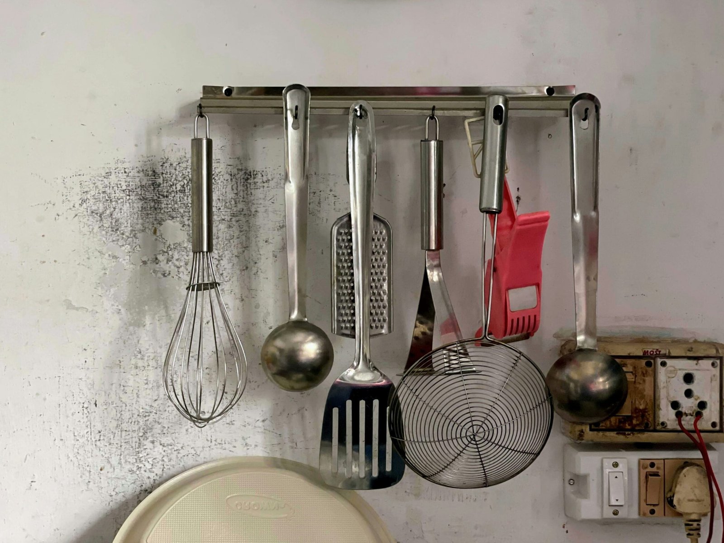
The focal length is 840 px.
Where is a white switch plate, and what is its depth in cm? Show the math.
Position in the image: (596, 478)
Opposite edges: (564, 489), (717, 453)
Span in pixels = sqrt((717 - 564)^2 + (489 - 453)^2) = 157 px
Physical span: about 14.3 cm
Distance from the camera = focal length * physical span / span in pixels = 840 * 14.3 / 157 = 76.5 cm
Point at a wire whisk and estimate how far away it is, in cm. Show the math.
Position in the image: (204, 316)
Opposite edges: (202, 114), (204, 425)
Span in pixels = sqrt((204 - 202)^2 + (425 - 114)^2) = 311 px
Physical span: about 28.5 cm
Distance from the camera = focal length * physical span / span in pixels = 840 * 28.5 / 311 = 77.0 cm
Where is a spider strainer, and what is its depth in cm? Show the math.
Position in the image: (473, 382)
Opposite edges: (464, 486), (502, 97)
Span in pixels = sqrt((502 - 464)^2 + (486 - 97)^2) = 391 px
Physical span: about 35.2 cm
Distance from the camera = focal length * physical span / span in pixels = 840 * 35.2 / 391 = 75.6 cm
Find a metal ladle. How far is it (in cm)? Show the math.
Position in the image: (586, 366)
Opposite edges: (583, 94), (586, 421)
Span in pixels = sqrt((586 - 583)^2 + (421 - 94)^2) = 327 px
Physical span: about 28.4 cm
Distance from the camera = focal length * physical span / span in pixels = 840 * 28.4 / 327 = 73.0 cm
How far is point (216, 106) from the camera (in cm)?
74.2
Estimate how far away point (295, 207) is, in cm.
73.0
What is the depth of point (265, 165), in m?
0.773
